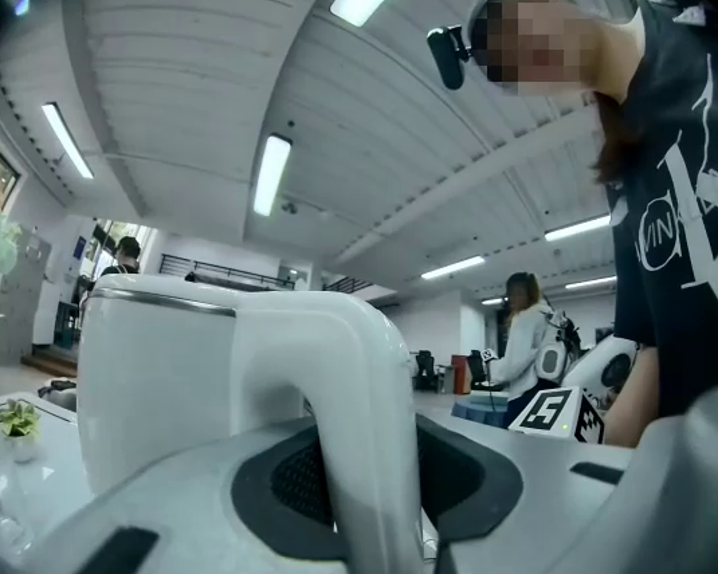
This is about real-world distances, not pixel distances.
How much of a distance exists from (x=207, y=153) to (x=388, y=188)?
2190mm

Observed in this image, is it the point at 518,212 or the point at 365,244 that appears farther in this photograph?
the point at 365,244

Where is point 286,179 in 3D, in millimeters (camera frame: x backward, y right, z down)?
(-2345, -896, -1354)

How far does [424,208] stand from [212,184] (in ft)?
9.15

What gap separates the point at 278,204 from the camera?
2817mm

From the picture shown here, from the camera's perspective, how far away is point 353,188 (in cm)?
247.5

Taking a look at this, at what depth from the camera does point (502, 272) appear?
3999 mm

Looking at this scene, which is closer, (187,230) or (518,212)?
(518,212)

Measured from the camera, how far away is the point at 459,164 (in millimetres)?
1893

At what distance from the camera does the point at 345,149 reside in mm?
1930

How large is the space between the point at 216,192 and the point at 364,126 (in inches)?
85.78

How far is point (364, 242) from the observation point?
11.434 ft

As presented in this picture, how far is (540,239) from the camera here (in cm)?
271.4

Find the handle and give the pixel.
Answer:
(363, 463)

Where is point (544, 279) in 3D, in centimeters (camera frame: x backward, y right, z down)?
(-387.9, 446.3, -29.5)

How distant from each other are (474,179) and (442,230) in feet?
4.08

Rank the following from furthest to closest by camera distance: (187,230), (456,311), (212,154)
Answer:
(456,311) > (187,230) > (212,154)

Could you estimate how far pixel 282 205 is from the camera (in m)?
2.34
